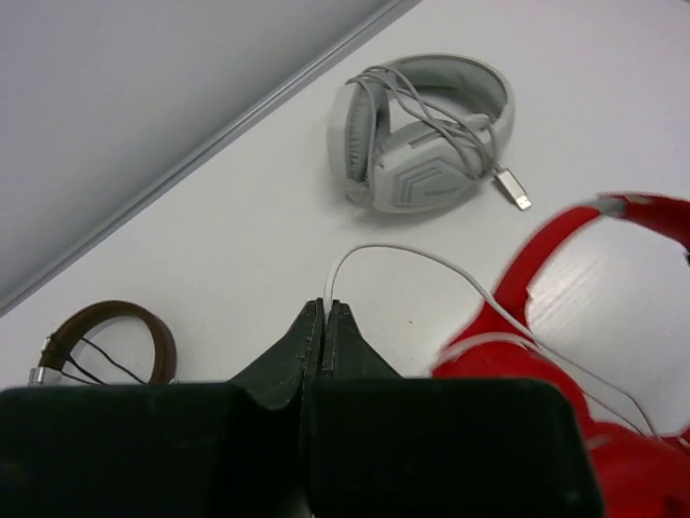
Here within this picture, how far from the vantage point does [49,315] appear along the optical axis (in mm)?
515

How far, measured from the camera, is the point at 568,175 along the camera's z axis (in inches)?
17.59

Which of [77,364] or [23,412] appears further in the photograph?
[77,364]

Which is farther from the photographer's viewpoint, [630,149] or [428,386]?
[630,149]

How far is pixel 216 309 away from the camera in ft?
1.552

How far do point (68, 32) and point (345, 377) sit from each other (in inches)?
19.52

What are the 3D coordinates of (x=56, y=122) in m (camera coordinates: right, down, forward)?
(-0.323, -0.151, 0.461)

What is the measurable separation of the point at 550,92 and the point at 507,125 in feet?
0.410

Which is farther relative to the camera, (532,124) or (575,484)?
(532,124)

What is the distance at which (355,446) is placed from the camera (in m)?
0.031

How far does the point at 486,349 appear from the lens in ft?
0.704

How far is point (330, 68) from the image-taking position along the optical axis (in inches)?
22.59

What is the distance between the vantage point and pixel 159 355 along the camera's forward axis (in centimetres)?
43.4

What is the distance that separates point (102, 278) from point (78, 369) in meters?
0.110

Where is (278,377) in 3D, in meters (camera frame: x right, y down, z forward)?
(-0.014, 0.023, 0.082)

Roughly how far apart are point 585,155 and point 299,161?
32.4cm

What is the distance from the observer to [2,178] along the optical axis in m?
0.466

